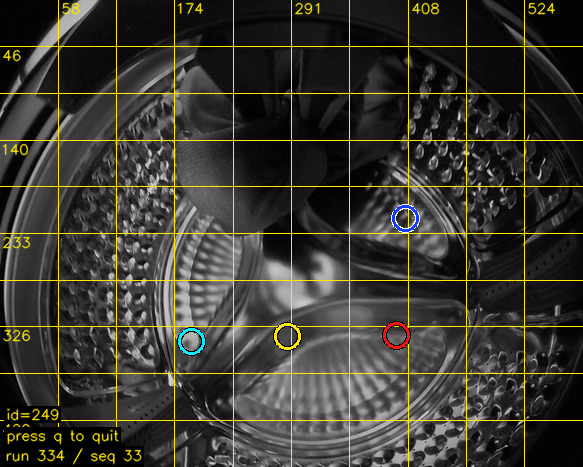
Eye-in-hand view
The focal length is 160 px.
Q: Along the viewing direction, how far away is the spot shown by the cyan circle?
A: 17.9 centimetres.
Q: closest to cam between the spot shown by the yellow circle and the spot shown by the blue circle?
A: The spot shown by the yellow circle.
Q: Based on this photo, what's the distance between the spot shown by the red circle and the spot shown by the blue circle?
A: 15.1 centimetres.
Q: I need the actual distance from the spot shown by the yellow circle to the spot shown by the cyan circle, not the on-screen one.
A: 15.7 centimetres.
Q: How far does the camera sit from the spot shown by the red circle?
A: 13.8 centimetres.
